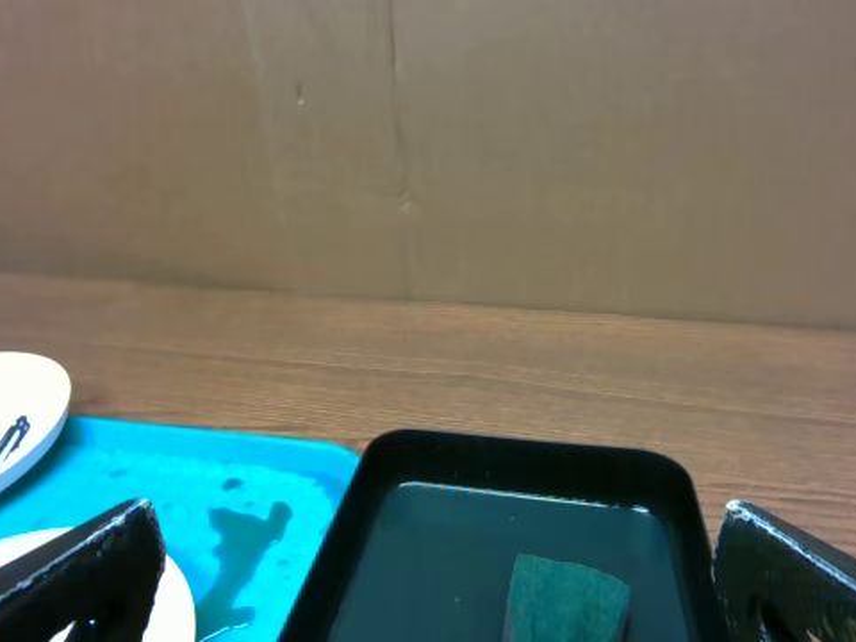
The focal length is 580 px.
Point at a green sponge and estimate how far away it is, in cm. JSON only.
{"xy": [569, 603], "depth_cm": 26.2}
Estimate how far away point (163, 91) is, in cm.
62.1
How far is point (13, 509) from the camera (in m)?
0.365
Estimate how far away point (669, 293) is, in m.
0.585
